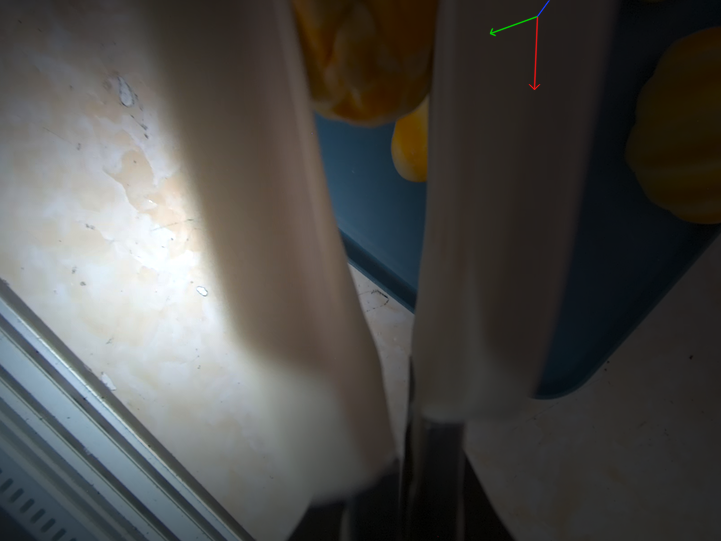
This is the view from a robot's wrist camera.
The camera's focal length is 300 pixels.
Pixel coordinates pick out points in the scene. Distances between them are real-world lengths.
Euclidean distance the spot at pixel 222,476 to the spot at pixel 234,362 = 3.6 inches
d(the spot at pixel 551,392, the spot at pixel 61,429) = 14.2 inches
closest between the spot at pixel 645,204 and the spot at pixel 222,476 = The spot at pixel 645,204
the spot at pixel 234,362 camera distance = 9.1 inches
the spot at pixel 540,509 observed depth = 8.5 inches
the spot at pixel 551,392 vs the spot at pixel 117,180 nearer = The spot at pixel 551,392
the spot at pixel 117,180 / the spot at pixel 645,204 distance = 13.3 inches
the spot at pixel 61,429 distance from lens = 10.3 inches
